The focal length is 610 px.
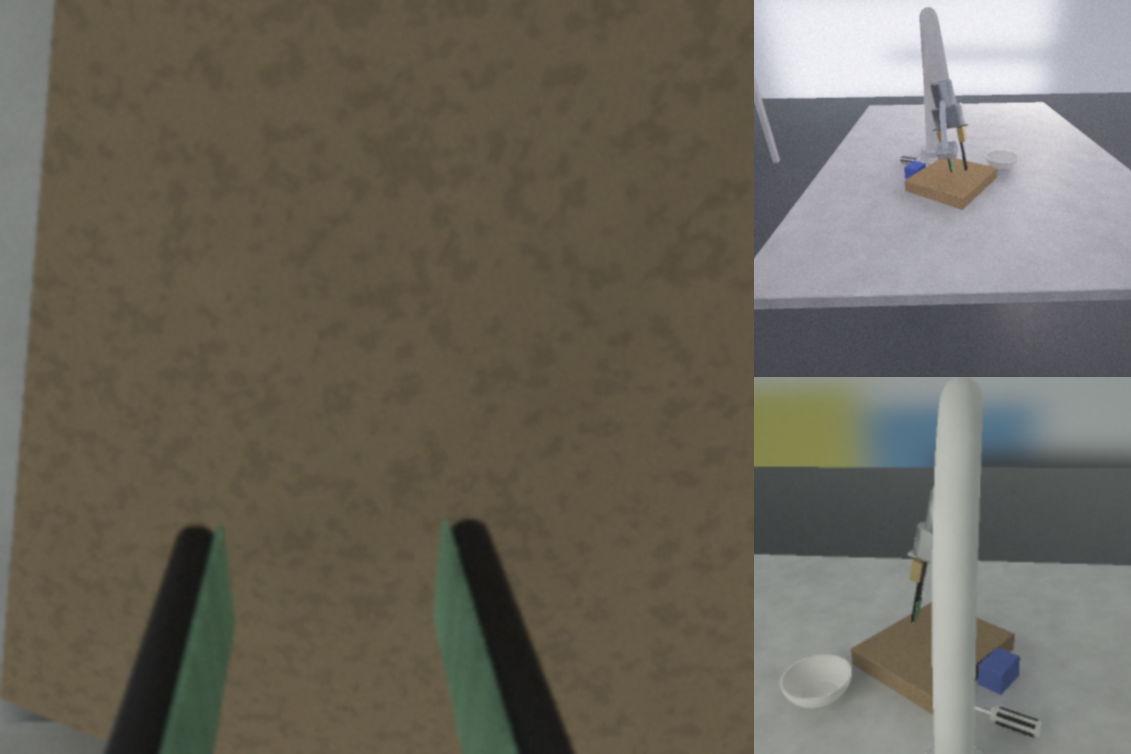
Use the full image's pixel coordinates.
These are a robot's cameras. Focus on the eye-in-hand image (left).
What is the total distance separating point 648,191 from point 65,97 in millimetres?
88

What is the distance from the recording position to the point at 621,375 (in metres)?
0.100

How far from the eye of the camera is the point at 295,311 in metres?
0.103

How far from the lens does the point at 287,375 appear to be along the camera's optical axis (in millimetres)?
108

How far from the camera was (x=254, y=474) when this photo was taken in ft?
0.385

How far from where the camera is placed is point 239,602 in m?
0.132

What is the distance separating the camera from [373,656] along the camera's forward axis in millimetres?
132

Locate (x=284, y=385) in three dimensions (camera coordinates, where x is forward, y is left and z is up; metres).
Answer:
(0.109, 0.017, -0.002)

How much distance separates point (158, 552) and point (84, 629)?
0.122 ft

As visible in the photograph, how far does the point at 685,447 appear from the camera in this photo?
0.104m

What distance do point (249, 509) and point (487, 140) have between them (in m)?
0.080

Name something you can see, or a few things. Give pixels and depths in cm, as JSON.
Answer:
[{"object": "box", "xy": [535, 332], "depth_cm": 9.9}]

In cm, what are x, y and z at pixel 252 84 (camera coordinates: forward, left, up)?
(9.0, 1.8, 4.2)

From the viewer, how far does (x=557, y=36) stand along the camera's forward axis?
0.084m
